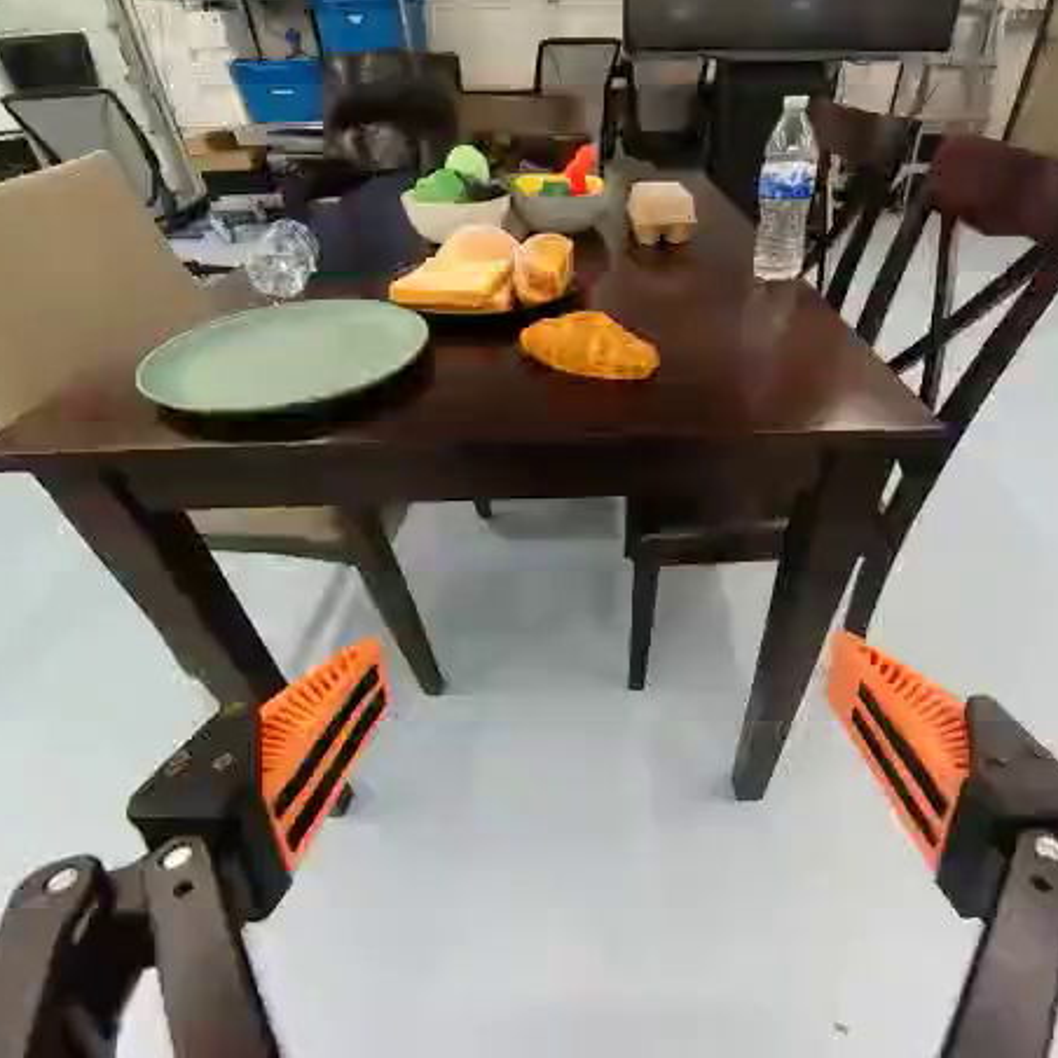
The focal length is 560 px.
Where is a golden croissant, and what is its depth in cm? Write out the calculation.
Pixel: (591, 347)
Endpoints: (521, 337), (656, 351)
Apparent size = sqrt((656 - 521)^2 + (351 - 337)^2) = 136 px
Real size: about 13.3 cm
Distance = focal length * real size / apparent size = 560 * 13.3 / 136 = 54.8 cm
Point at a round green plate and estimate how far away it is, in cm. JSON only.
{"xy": [286, 356], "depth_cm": 55.1}
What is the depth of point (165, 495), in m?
0.465
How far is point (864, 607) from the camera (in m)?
0.929
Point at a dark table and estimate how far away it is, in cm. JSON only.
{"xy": [754, 375], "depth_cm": 52.3}
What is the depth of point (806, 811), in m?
0.887
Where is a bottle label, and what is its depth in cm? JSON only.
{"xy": [782, 181], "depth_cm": 65.9}
